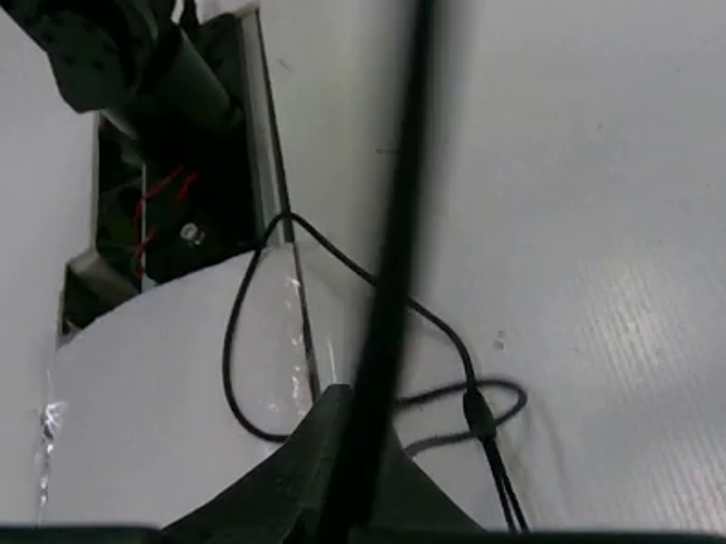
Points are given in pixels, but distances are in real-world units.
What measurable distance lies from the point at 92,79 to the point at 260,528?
324mm

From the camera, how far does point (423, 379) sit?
0.308 m

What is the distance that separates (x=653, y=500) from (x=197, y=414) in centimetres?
20.3

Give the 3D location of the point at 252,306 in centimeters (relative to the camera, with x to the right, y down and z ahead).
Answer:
(-5.4, 1.7, 35.9)

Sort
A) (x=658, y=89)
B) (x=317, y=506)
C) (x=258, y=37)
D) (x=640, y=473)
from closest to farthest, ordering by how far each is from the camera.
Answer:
(x=317, y=506)
(x=640, y=473)
(x=658, y=89)
(x=258, y=37)

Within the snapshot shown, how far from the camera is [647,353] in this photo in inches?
10.82

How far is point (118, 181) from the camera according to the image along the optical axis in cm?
45.7

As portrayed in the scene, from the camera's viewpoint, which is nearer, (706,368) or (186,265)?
(706,368)

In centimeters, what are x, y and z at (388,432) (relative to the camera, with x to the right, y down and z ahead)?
(0.4, 2.6, 11.5)

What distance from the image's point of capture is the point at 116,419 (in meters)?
0.357

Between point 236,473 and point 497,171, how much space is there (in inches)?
7.29

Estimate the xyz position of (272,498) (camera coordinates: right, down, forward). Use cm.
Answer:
(-1.1, 2.7, 8.6)

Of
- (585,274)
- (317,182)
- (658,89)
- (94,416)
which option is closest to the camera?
(585,274)

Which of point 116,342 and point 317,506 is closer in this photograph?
point 317,506

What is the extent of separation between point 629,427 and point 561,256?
82mm

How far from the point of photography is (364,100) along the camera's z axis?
1.349ft

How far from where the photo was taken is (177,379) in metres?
0.354

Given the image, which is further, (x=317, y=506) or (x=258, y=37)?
(x=258, y=37)

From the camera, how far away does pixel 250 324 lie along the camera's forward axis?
0.354 m

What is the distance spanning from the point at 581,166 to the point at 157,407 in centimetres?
23.2

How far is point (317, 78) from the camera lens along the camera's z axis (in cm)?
43.7

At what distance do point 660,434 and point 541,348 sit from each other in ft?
0.190

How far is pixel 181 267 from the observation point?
388 mm
